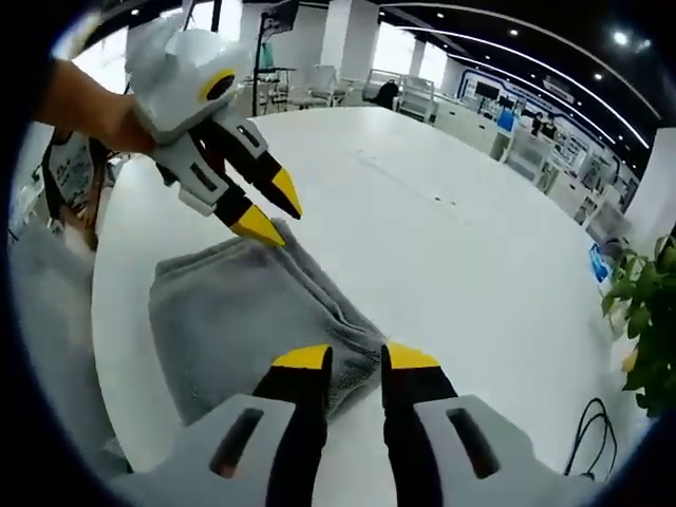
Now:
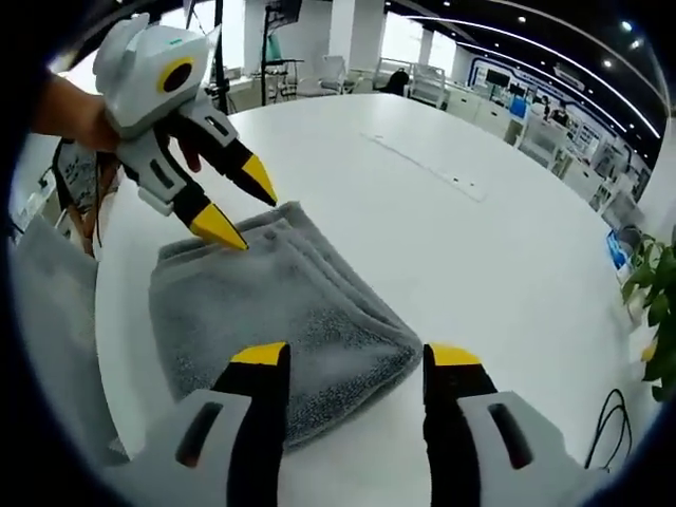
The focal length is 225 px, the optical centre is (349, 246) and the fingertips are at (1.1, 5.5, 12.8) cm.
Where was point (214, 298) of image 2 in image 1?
[214, 307]
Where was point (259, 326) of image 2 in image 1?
[252, 335]
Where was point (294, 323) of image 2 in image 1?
[284, 334]
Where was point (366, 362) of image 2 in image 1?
[340, 368]
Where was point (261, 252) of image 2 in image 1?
[255, 268]
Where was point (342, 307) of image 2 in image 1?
[321, 318]
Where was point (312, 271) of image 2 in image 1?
[295, 286]
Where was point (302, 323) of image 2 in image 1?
[287, 332]
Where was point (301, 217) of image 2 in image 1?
[287, 235]
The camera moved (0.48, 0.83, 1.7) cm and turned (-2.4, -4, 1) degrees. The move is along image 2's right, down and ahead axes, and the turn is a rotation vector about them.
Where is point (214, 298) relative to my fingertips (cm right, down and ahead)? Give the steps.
In image 1: (214, 307)
Lens distortion: too large to triangulate
Depth ≈ 14.6 cm
Right of the camera ≈ -10.3 cm
Down from the camera ≈ 4.0 cm
From the fingertips = (right, down, depth) - fingertips = (-10.3, 4.0, 14.6) - (1.1, 5.5, 12.8) = (-11.4, -1.5, 1.8) cm
If I closed now, would that point be between the fingertips? no
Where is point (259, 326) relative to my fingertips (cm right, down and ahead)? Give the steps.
In image 1: (252, 335)
Lens distortion: too large to triangulate
Depth ≈ 13.6 cm
Right of the camera ≈ -6.1 cm
Down from the camera ≈ 5.4 cm
From the fingertips = (right, down, depth) - fingertips = (-6.1, 5.4, 13.6) - (1.1, 5.5, 12.8) = (-7.2, -0.1, 0.8) cm
If I closed now, would that point be between the fingertips? no
